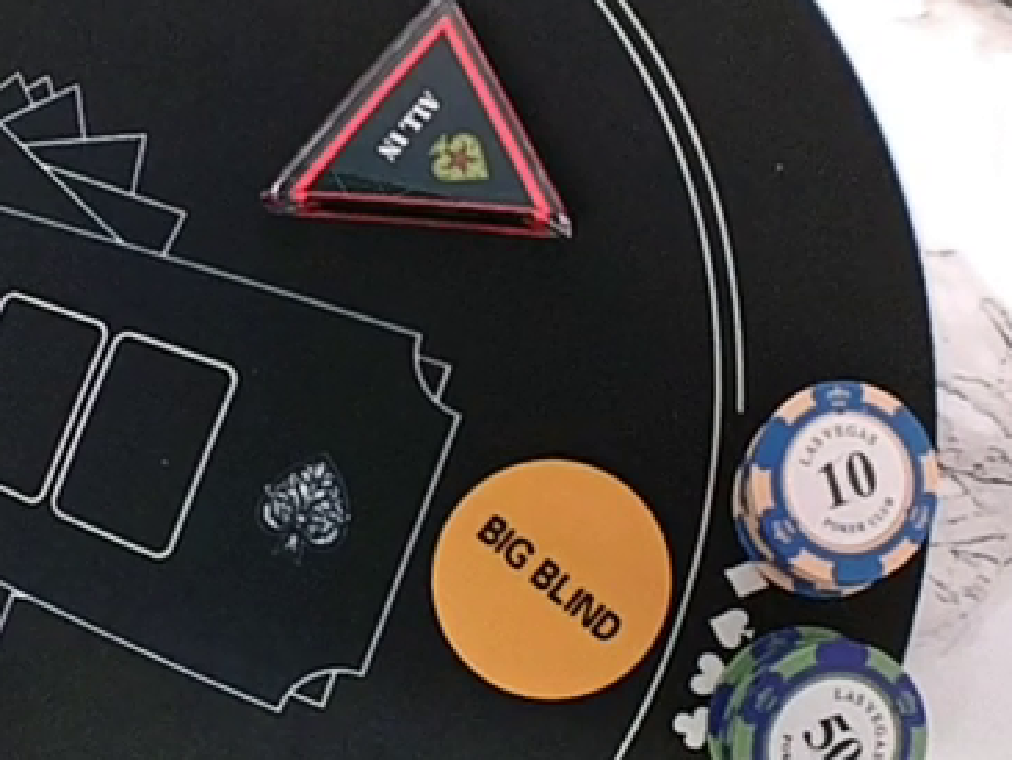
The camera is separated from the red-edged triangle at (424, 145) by 21.1 centimetres.
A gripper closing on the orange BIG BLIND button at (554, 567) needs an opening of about 4.9 centimetres.
